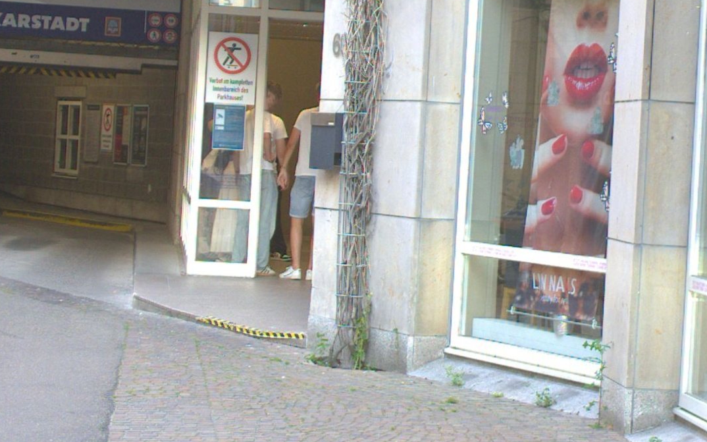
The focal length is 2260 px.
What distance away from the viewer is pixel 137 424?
11.8 metres

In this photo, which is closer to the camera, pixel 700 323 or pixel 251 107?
pixel 700 323

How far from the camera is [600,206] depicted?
13.3 meters

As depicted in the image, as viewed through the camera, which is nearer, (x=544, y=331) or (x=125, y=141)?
(x=544, y=331)

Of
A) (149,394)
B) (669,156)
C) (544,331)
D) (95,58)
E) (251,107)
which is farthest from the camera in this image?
(95,58)

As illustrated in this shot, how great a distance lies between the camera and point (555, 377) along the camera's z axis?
531 inches

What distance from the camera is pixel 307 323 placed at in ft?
56.2

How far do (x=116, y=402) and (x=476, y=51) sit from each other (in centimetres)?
349

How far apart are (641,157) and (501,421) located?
5.36ft

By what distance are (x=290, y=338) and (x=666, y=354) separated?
5134mm

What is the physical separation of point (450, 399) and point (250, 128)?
8258 mm

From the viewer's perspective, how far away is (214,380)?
45.6 ft

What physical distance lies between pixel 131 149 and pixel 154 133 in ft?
2.51

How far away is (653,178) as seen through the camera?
11648mm

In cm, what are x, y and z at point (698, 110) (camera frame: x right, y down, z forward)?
(179, -57, 1162)

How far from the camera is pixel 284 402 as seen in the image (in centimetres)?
1289

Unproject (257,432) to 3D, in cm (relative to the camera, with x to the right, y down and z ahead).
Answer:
(-49, 107, 1161)

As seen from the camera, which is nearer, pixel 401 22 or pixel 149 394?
pixel 149 394

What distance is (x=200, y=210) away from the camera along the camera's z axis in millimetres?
26259

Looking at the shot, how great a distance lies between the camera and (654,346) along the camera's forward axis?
11685 mm

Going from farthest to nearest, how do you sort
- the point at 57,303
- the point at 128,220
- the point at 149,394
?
the point at 128,220
the point at 57,303
the point at 149,394

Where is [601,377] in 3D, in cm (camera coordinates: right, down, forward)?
(143, 90, 1305)

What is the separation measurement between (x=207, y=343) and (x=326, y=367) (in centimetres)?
153
